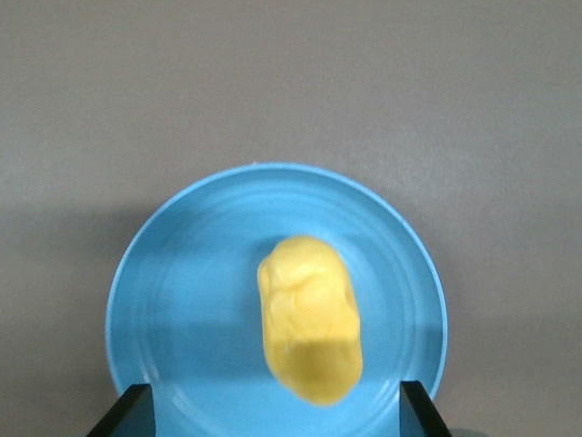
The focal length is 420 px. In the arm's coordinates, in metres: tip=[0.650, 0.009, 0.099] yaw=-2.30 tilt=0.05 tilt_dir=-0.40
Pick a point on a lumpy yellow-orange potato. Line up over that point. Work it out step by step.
Lumpy yellow-orange potato: pixel (310, 318)
Going straight down, the gripper lands at: (283, 350)
Gap right in the image ≈ 0.014 m
Gap up in the image ≈ 0.015 m
Image right, in the arm's axes = (cos(yaw), sin(yaw)) = (cos(-2.30), sin(-2.30)) = (-0.666, -0.746)
Image up, in the arm's axes = (-sin(yaw), cos(yaw)) = (0.746, -0.666)
Move = gap right × image right + gap up × image up = 0.014 × (-0.666, -0.746) + 0.015 × (0.746, -0.666) = (0.002, -0.020) m
New position = tip + move = (0.650, 0.009) + (0.002, -0.020) = (0.652, -0.011) m
Distance to move = √(0.002² + (-0.020)²) = 0.02010 m
Already lined up (within 0.02 m)? 0.02010 ≥ 0.02, so no
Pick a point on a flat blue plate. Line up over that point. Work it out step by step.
Flat blue plate: pixel (183, 302)
Going straight down, the gripper lands at: (283, 350)
Gap right in the image ≈ -0.063 m
Gap up in the image ≈ 0.015 m
Image right, in the arm's axes = (cos(yaw), sin(yaw)) = (cos(-2.30), sin(-2.30)) = (-0.666, -0.746)
Image up, in the arm's axes = (-sin(yaw), cos(yaw)) = (0.746, -0.666)
Move = gap right × image right + gap up × image up = -0.063 × (-0.666, -0.746) + 0.015 × (0.746, -0.666) = (0.053, 0.037) m
New position = tip + move = (0.650, 0.009) + (0.053, 0.037) = (0.703, 0.046) m
Distance to move = √(0.053² + 0.037²) = 0.065 m
Already lined up (within 0.02 m)? 0.065 ≥ 0.02, so no
